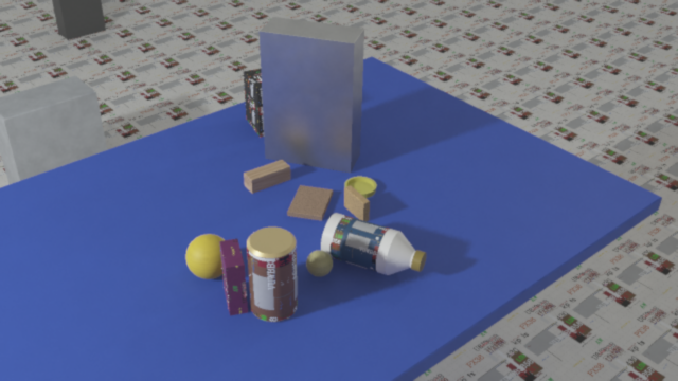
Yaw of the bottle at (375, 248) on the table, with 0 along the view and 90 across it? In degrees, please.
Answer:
65
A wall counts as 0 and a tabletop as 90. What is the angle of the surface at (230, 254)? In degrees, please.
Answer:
90
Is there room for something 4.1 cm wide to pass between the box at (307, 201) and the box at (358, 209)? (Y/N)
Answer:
N
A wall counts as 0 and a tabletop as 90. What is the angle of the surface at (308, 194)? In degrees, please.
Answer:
90
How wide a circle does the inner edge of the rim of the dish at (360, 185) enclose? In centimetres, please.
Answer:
4.7
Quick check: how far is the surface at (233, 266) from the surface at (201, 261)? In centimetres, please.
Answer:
9.0
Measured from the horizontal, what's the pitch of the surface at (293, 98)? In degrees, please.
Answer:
90
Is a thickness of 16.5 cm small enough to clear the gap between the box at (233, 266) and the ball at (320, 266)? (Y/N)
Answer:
N
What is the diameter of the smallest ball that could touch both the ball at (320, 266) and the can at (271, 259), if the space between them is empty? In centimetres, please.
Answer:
4.4
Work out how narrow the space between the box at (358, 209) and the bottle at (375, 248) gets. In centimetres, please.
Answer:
5.6
